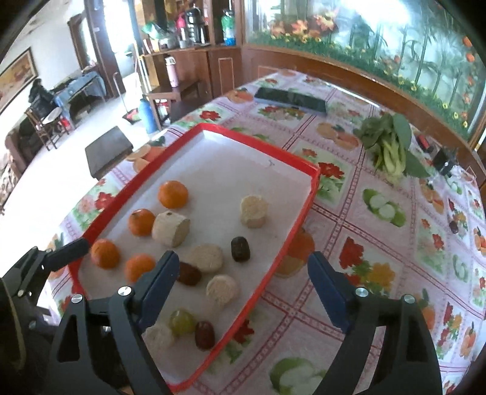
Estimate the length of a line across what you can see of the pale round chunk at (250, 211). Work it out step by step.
Real span: about 2.6 cm
Endpoints: (240, 211), (266, 211)
Span in pixels = 266 - 240 = 26 px
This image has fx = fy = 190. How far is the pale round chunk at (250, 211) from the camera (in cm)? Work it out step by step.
Depth = focal length * real span / span in pixels = 190 * 2.6 / 26 = 19.0 cm
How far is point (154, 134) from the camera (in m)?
1.55
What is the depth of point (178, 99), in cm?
111.8
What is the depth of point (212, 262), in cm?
16.4
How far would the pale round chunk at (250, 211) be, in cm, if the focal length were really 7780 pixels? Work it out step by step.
Depth = focal length * real span / span in pixels = 7780 * 2.6 / 26 = 778.0 cm
